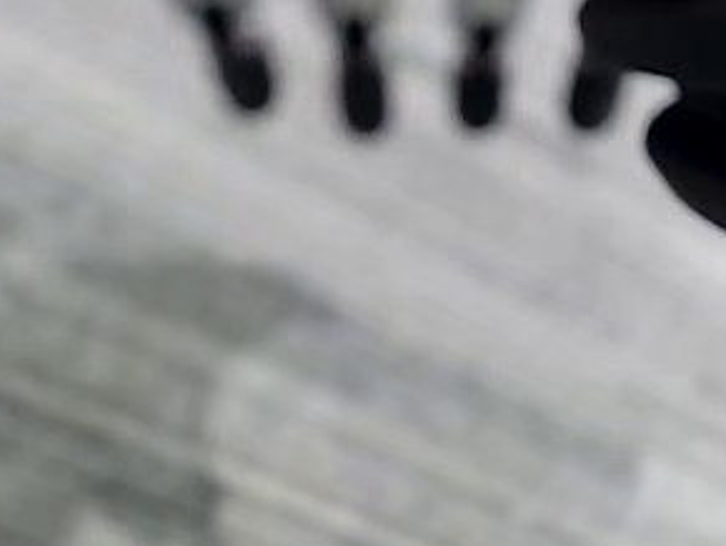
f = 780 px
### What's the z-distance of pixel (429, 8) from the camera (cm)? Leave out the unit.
37.6

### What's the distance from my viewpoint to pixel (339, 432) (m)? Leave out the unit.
0.292

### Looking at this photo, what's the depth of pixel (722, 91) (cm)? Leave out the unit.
6.9

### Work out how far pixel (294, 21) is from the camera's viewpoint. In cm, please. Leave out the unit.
34.5

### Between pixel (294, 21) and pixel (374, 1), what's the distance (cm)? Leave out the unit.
21.3

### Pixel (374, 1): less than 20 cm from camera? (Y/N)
Y

